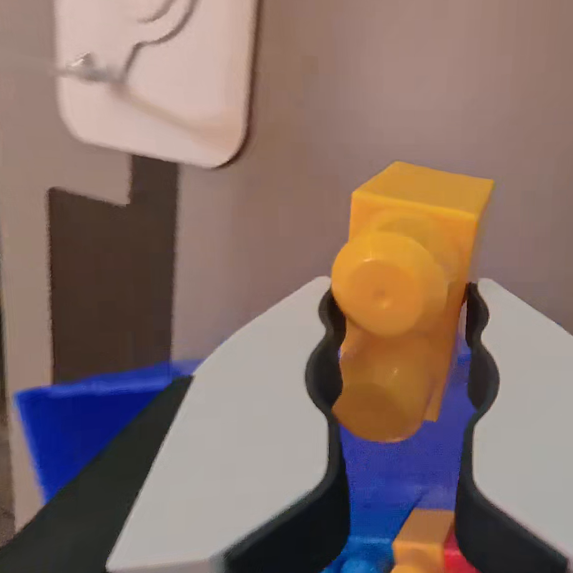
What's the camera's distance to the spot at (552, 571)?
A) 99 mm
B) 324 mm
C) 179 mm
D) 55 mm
D
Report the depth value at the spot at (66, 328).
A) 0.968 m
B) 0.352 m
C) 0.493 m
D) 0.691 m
C
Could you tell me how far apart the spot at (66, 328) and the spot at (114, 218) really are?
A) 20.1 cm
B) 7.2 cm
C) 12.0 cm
C
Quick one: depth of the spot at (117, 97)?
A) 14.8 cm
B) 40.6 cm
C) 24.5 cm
B
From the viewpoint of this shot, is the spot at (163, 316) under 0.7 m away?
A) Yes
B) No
A
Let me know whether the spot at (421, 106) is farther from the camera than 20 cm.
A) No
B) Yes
B
